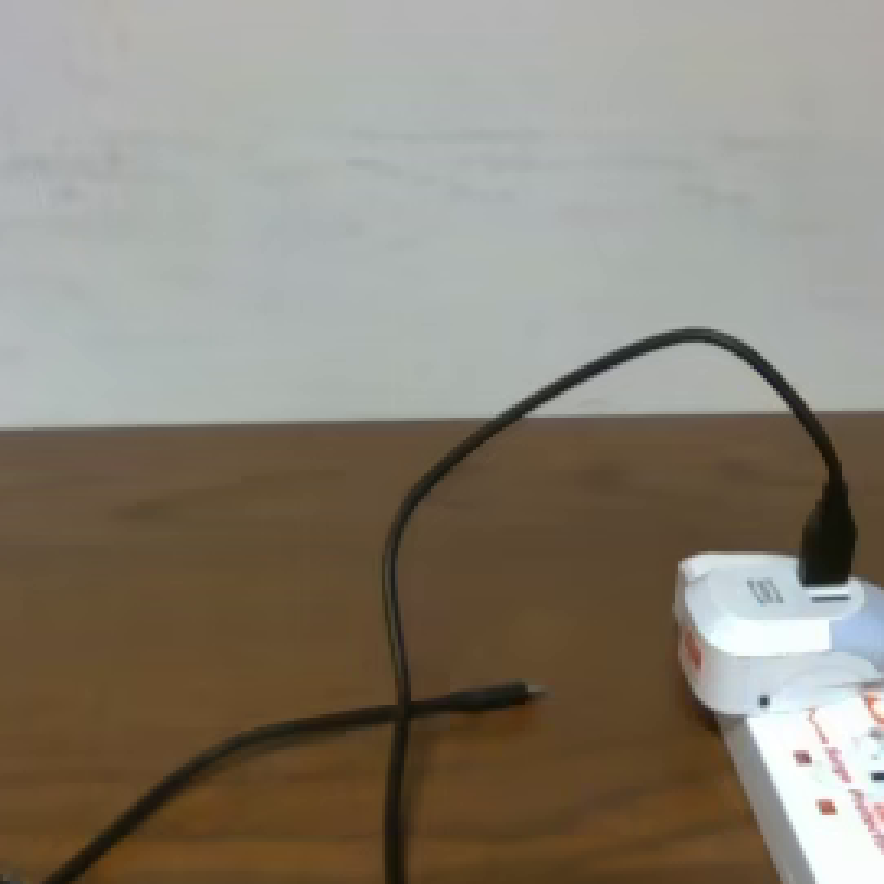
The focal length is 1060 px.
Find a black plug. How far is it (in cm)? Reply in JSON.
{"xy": [833, 533], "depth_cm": 35.3}
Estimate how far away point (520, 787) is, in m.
0.355
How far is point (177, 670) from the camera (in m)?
0.409
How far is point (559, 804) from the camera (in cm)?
34.9
